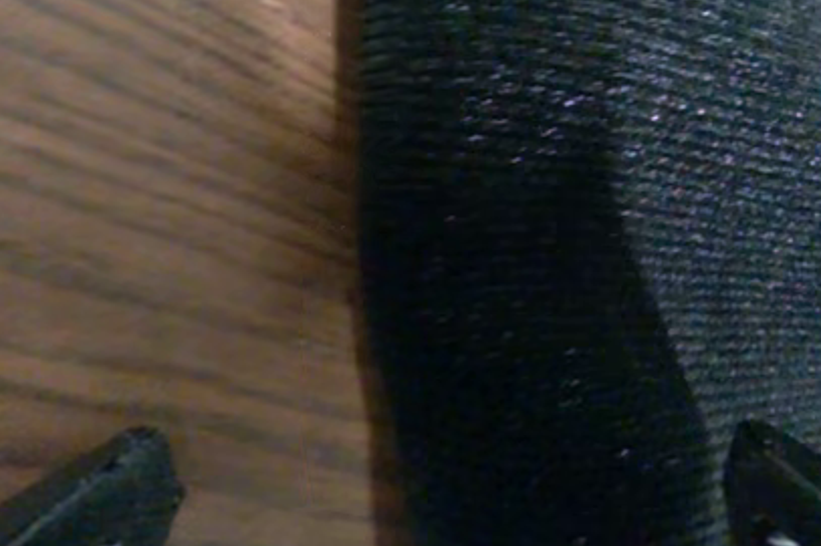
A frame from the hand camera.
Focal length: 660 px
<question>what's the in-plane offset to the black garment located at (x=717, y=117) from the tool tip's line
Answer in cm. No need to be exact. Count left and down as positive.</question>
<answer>(-6, -3)</answer>
